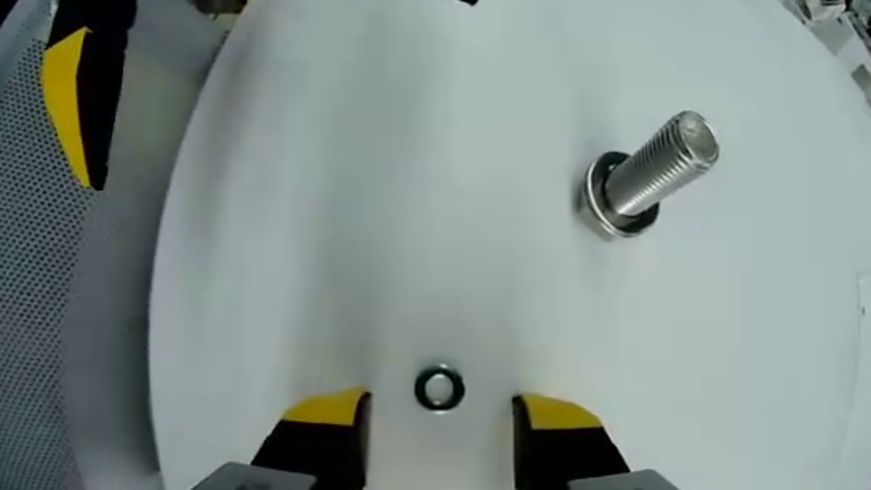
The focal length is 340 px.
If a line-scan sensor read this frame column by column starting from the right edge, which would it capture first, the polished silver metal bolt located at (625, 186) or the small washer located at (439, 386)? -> The polished silver metal bolt
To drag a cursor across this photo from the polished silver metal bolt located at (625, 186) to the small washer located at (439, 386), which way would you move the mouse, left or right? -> Left
